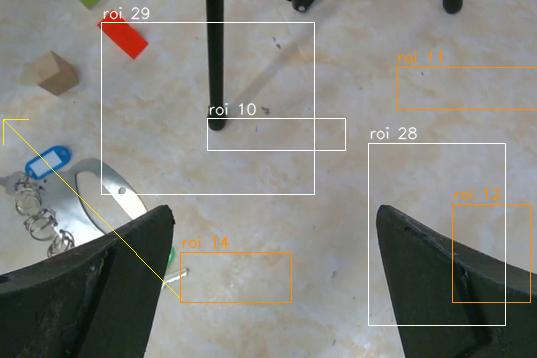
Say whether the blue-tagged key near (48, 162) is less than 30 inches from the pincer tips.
yes

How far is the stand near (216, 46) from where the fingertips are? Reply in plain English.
Distance is 7.1 inches.

